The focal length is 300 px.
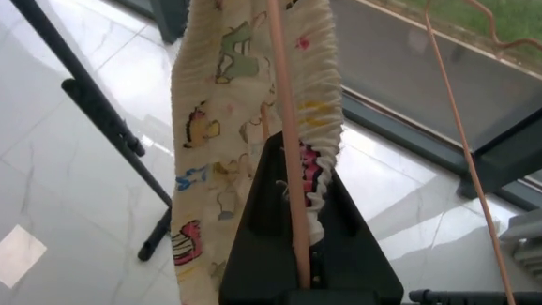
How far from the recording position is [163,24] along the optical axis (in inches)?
55.26

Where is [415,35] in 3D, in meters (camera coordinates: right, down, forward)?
(0.476, -0.387, 0.997)

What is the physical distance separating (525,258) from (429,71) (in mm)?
779

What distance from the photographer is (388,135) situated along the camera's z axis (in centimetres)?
134.6

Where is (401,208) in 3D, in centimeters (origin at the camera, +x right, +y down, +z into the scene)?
(52.8, 22.7, 123.4)

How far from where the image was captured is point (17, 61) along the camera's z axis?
1423 mm

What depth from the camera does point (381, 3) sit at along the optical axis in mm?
966

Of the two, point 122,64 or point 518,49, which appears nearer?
point 518,49

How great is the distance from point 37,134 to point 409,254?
63.45 inches

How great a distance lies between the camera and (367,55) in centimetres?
115.8

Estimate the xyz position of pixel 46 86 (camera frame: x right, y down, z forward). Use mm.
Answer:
(-1052, -308, 1376)

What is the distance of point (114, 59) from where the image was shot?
4.775 feet

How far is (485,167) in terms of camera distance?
119.9 centimetres

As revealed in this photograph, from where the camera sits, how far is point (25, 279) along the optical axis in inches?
40.86

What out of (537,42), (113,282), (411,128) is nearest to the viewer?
(537,42)

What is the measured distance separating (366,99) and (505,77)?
510 millimetres

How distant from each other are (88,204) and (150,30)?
0.915 meters

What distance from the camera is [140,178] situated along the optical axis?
4.036ft

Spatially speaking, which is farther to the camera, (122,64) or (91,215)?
(122,64)

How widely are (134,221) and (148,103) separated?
53.2cm

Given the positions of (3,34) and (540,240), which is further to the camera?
(3,34)

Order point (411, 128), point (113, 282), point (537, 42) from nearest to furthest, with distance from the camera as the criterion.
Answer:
1. point (537, 42)
2. point (113, 282)
3. point (411, 128)

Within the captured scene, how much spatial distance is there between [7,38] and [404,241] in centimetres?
209.3
